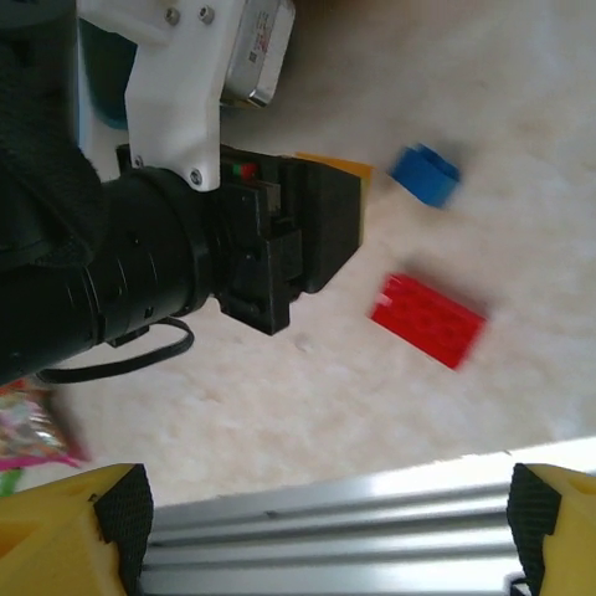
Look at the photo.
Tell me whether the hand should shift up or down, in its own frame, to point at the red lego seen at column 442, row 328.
down
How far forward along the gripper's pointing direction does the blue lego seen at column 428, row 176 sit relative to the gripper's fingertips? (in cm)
20 cm
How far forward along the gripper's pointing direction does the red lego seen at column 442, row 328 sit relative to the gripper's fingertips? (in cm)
18 cm
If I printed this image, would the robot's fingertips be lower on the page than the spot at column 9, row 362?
yes
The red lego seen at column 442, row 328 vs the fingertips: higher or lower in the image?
higher
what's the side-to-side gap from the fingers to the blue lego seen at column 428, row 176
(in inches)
right by 2 in
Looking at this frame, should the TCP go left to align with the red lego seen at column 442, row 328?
no
